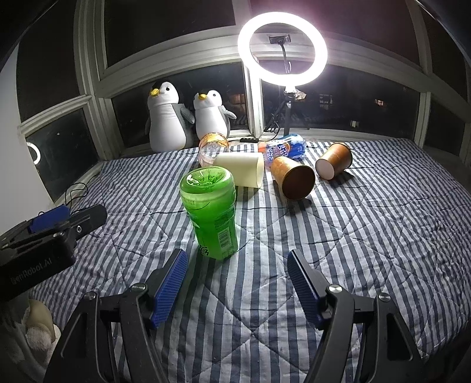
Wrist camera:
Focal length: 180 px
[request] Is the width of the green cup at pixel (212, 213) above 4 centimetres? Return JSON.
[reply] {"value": true}
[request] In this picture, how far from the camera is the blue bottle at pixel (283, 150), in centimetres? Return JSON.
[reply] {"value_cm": 43.0}
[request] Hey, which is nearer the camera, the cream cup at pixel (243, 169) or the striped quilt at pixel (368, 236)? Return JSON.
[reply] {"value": "striped quilt"}
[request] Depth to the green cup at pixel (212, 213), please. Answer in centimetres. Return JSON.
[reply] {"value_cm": 20.5}
